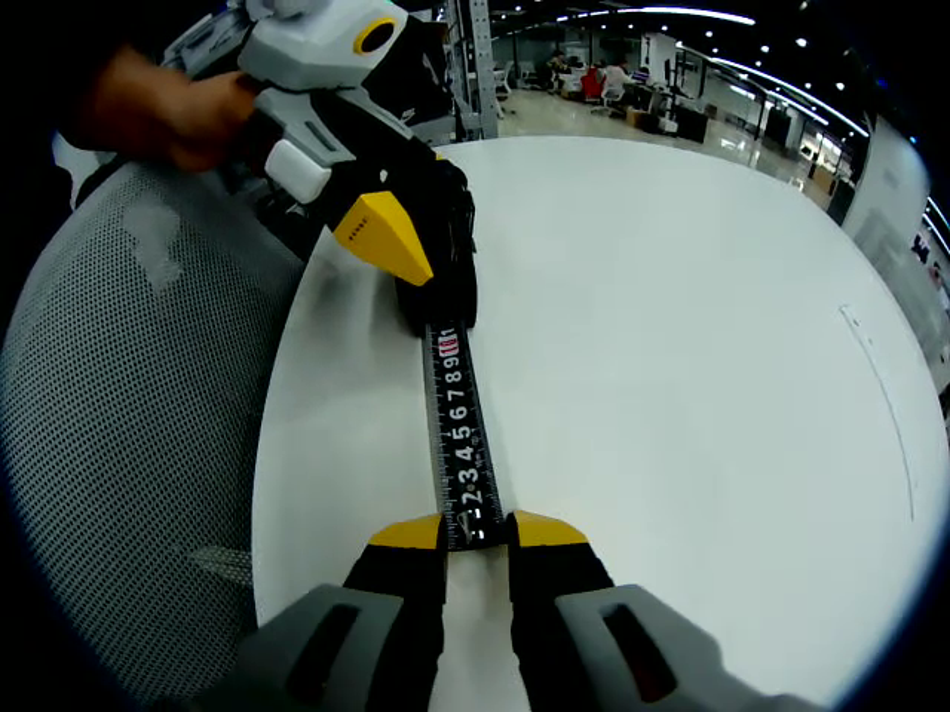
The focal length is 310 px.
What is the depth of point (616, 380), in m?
0.159
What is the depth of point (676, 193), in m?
0.290
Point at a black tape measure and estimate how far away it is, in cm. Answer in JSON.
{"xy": [466, 485], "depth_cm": 11.7}
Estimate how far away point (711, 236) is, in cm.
23.6
